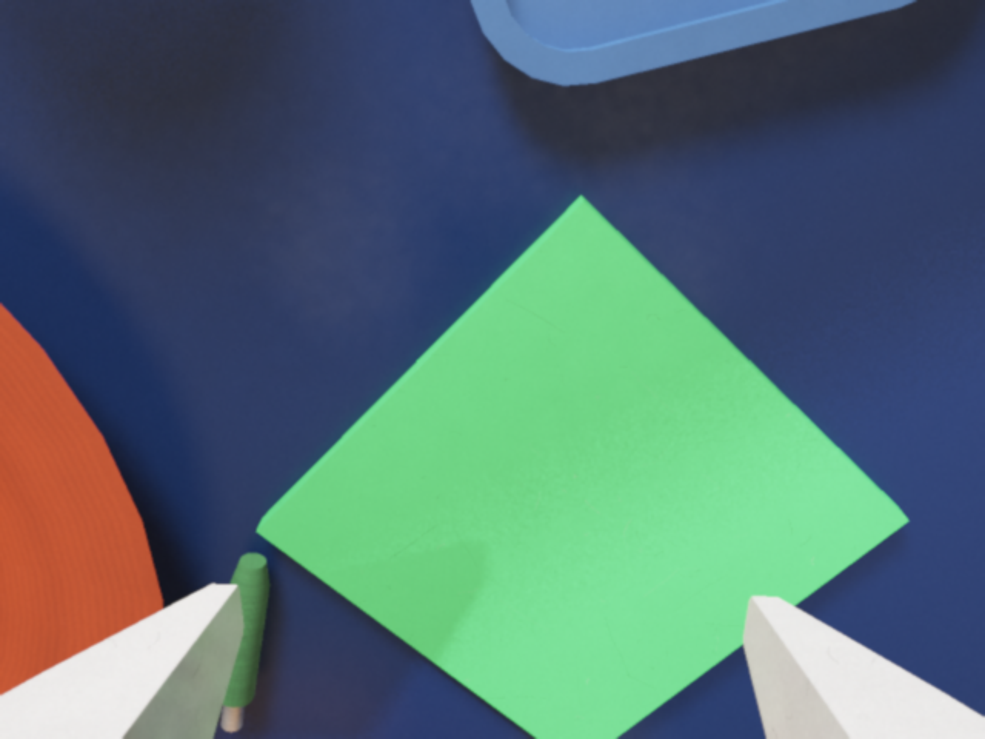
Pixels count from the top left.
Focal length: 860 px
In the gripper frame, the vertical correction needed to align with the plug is 2 inches down.
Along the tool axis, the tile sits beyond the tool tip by 2 inches.
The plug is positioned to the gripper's left.
